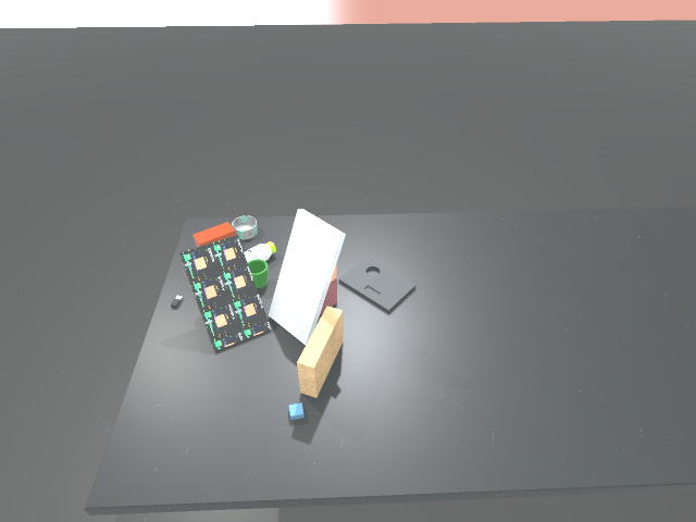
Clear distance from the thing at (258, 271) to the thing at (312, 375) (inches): 8.3 inches
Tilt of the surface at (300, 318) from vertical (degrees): 26 deg
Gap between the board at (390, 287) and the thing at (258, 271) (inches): 6.5 inches
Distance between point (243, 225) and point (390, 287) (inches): 17.7 inches
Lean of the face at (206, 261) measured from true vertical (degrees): 46 deg
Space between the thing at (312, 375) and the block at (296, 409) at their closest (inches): 1.0 inches
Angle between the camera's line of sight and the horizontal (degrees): 43 deg
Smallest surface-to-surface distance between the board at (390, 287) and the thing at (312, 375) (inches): 4.9 inches
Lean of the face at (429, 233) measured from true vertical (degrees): 90 deg
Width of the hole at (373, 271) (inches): 1.3 inches
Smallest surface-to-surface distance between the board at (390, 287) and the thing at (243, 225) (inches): 11.1 inches
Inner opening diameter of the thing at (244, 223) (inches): 2.5 inches
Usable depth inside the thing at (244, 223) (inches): 0.9 inches
